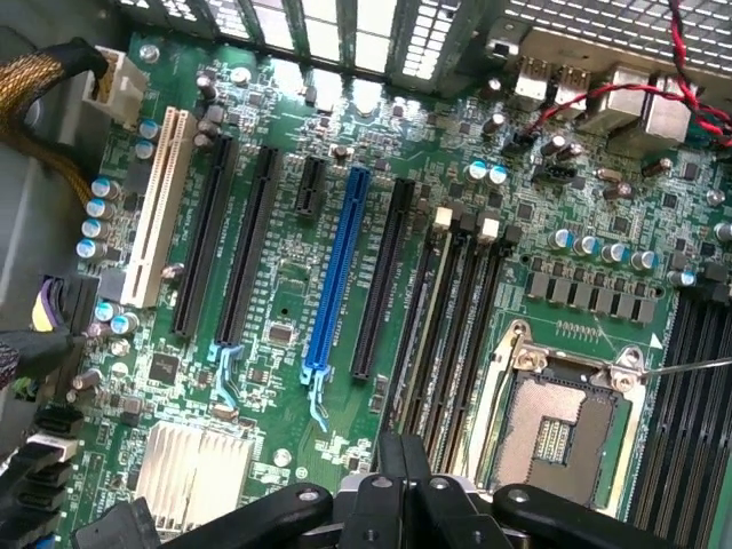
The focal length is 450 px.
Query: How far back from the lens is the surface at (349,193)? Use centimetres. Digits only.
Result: 19.8
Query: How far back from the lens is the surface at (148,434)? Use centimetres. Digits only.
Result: 20.5
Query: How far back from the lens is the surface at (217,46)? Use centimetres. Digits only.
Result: 20.4
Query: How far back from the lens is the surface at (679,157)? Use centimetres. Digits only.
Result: 21.2
